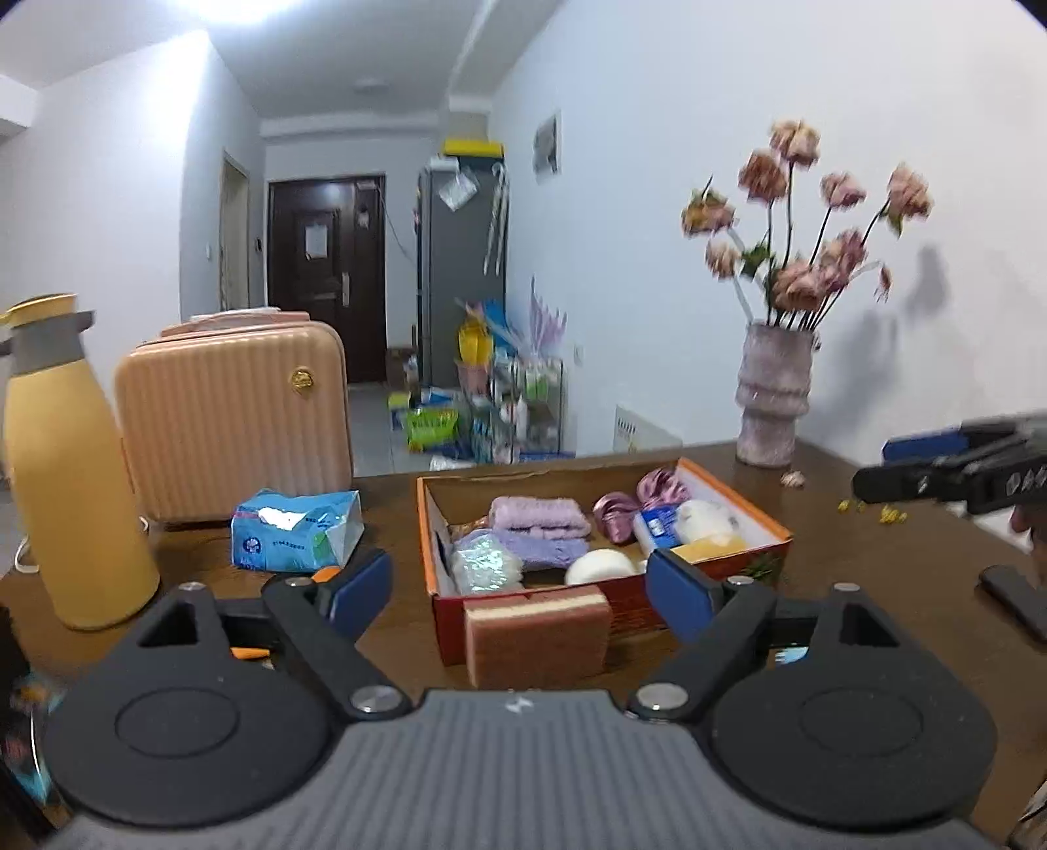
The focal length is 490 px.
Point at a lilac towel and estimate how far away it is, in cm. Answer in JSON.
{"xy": [540, 518], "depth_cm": 52.0}
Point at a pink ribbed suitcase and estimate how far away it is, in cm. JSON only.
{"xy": [227, 414], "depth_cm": 48.7}
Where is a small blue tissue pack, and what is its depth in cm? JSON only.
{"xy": [278, 532], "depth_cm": 44.1}
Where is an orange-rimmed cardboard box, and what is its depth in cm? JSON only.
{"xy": [449, 500], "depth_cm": 54.2}
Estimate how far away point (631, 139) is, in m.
1.43
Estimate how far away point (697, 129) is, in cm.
109.8
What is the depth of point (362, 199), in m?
4.09
